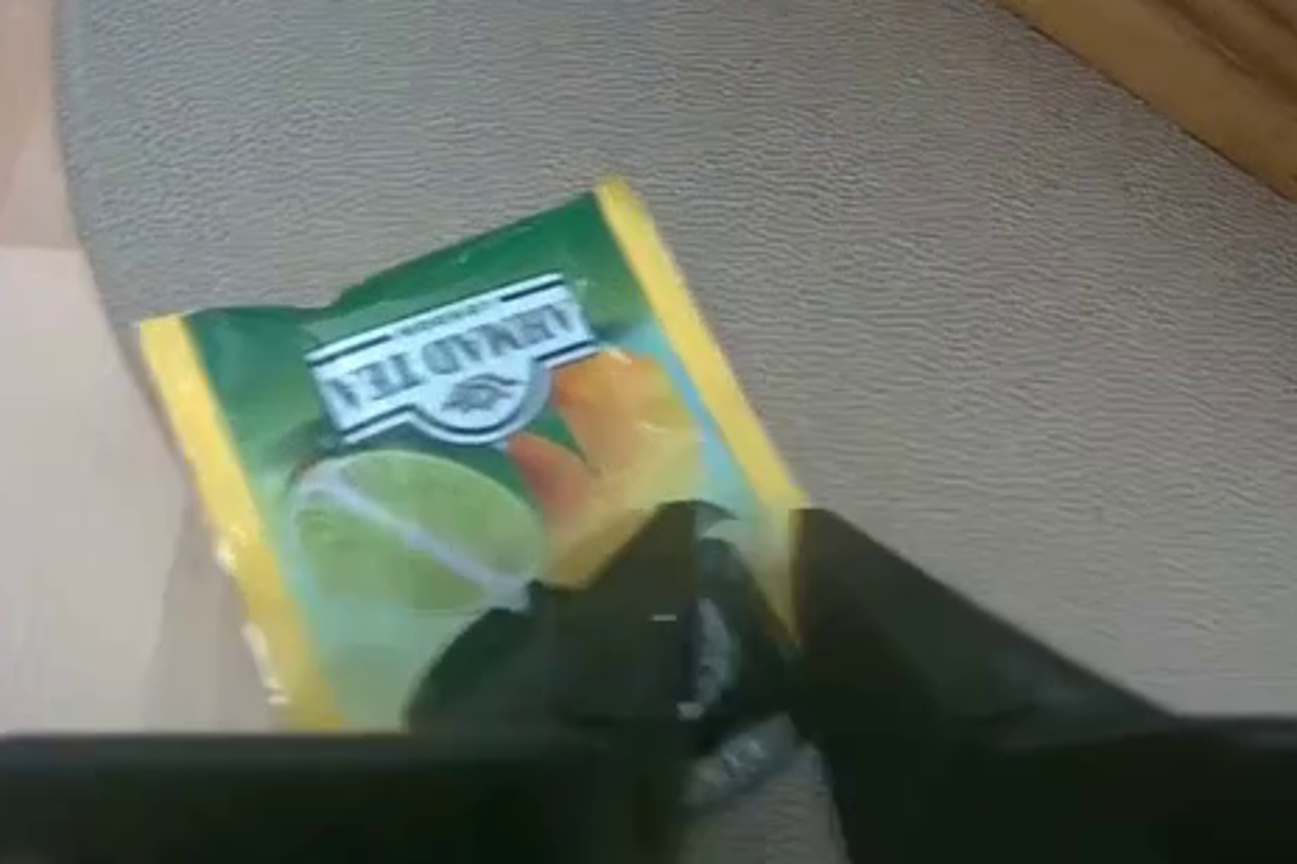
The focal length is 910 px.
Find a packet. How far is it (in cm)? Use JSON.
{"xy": [443, 429], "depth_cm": 10.0}
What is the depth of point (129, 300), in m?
0.115
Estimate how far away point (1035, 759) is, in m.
0.053
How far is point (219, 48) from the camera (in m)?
0.133
